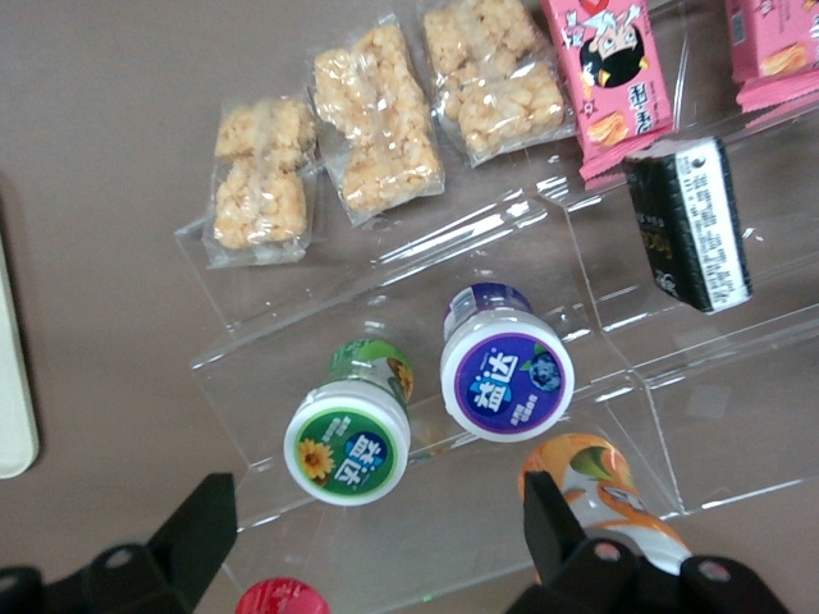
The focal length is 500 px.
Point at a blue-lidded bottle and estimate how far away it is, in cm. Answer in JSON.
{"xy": [504, 367], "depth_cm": 19.9}
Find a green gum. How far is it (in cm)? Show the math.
Position in the image: (352, 436)
Opposite edges: (291, 420), (409, 423)
Span in the image = sqrt((409 - 291)**2 + (423 - 420)**2) = 118 px
Physical span ~ 5.2 cm
Depth = focal length * physical span / span in the image = 500 * 5.2 / 118 = 22.0 cm
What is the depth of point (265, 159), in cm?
31.5
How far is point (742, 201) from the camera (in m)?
0.34
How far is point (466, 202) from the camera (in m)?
0.35
